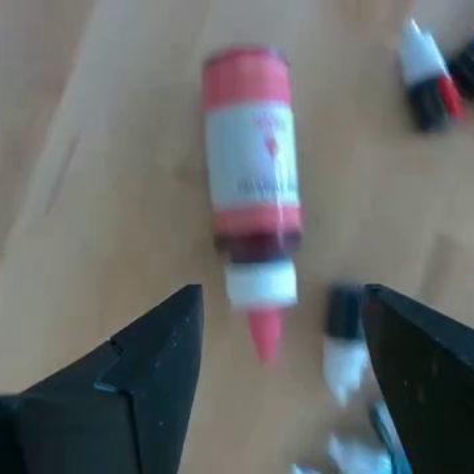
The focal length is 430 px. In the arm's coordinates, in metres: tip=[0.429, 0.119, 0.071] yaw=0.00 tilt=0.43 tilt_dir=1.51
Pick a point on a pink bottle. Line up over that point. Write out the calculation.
Pink bottle: at (249, 127)
Where the gripper would land: (280, 299)
Offset right in the picture: about -0.010 m
Offset up in the picture: about 0.057 m
Picture right, in the arm's axes = (cos(yaw), sin(yaw)) = (cos(0.00), sin(0.00)) = (1.000, 0.000)
Picture up, in the arm's axes = (-sin(yaw), cos(yaw)) = (0.000, 1.000)
Move = offset right * picture right + offset up * picture up = -0.010 * (1.000, 0.000) + 0.057 * (0.000, 1.000) = (-0.010, 0.057) m
Goal = tip + move = (0.429, 0.119) + (-0.010, 0.057) = (0.419, 0.176) m
Length of the move = sqrt((-0.010)^2 + 0.057^2) = 0.058 m
Lined up to begin with (within 0.02 m)? 0.058 >= 0.02, so no
